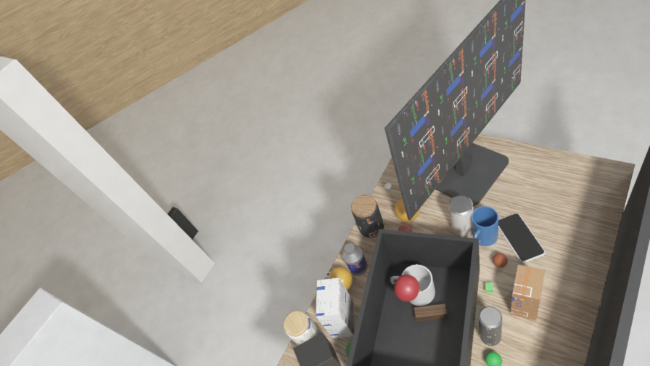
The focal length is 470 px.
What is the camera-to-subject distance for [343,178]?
257.0 centimetres

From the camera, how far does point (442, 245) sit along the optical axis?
4.046 ft

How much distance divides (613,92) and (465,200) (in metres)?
1.643

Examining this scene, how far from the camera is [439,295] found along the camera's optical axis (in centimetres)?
129.1

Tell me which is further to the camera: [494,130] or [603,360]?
[494,130]

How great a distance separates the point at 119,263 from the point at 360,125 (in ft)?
5.243

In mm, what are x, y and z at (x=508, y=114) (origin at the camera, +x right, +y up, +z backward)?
(990, 370, -2521)

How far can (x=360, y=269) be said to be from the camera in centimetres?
137.1

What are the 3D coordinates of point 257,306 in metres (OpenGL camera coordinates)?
(-0.322, -0.590, -2.240)

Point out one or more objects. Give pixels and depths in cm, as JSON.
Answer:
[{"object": "jar", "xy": [299, 327], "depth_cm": 120.1}, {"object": "phone", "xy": [520, 238], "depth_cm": 131.9}, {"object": "ball", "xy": [500, 260], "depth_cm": 126.7}, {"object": "can", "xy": [490, 325], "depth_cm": 107.9}]

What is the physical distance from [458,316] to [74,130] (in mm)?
1406

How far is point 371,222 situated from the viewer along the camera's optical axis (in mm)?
1393

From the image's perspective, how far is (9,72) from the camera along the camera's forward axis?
1.425 meters

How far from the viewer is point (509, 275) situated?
1273 mm

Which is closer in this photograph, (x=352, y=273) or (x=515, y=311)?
(x=515, y=311)

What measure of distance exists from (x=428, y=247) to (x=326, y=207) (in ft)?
4.105

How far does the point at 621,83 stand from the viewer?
8.002ft
